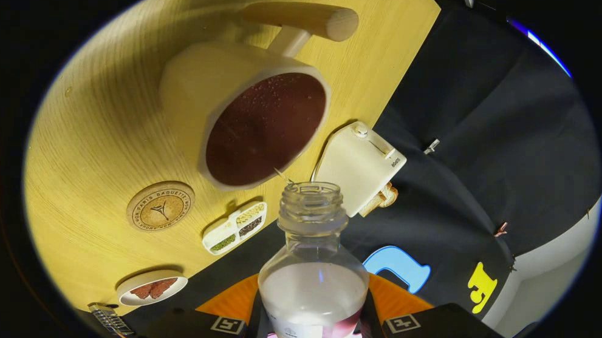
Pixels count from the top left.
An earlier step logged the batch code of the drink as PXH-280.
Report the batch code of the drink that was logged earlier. PXH-280
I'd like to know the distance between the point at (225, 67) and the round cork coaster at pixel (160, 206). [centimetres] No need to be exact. I get 18 cm.
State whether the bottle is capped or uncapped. Uncapped
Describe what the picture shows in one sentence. An orange-fingered gripper holds a clear plastic bottle near a pale mug on a wooden surface, with a round coaster, small dishes and a white appliance nearby and dark fabric beyond.
